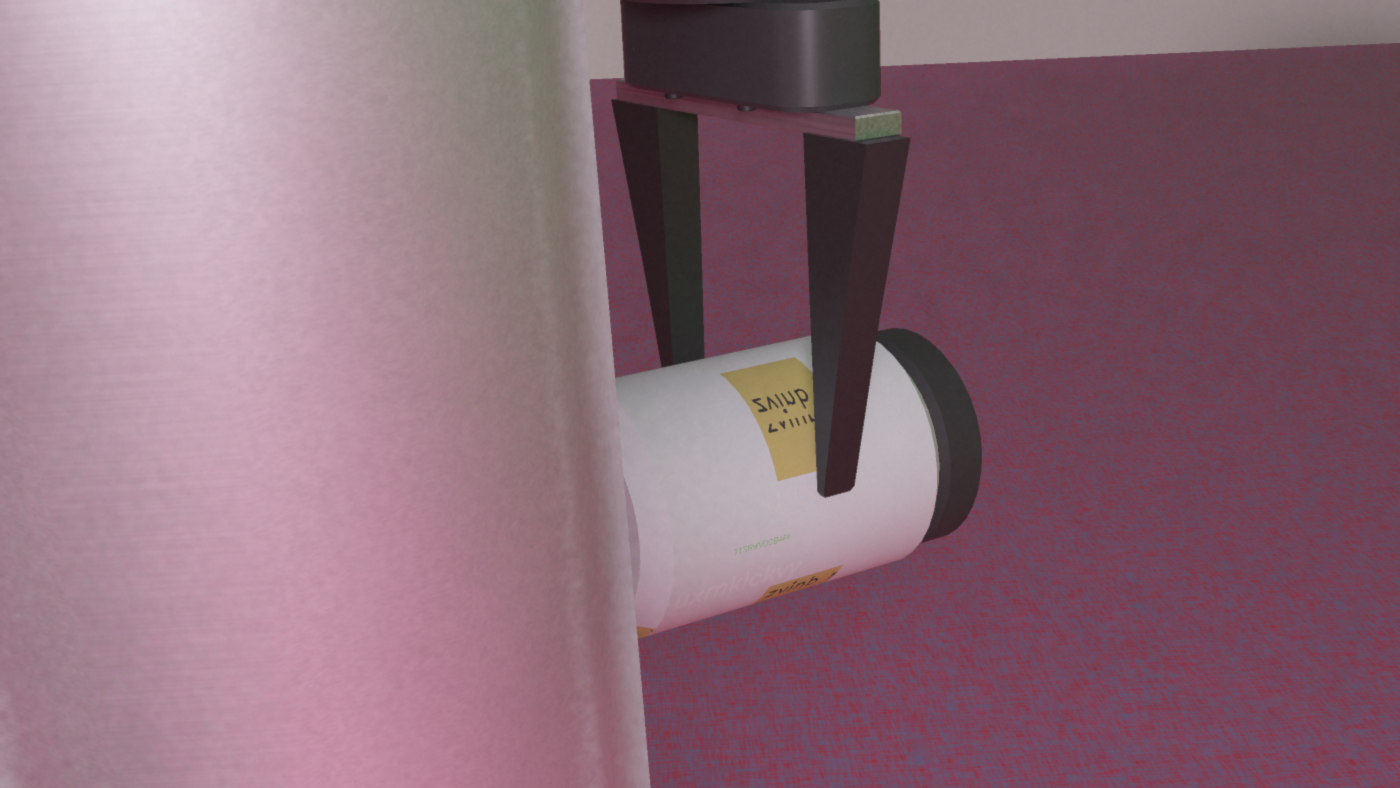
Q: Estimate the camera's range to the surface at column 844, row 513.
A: 47.1 centimetres
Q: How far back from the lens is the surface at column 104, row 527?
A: 11.5 centimetres
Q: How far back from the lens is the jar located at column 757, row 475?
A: 45.5 centimetres
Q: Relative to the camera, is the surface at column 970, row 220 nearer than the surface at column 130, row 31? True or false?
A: false
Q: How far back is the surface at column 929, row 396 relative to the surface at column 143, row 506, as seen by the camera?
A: 37.8 centimetres
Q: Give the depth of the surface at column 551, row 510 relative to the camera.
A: 13.0 centimetres
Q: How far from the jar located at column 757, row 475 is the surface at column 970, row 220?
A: 204.0 centimetres
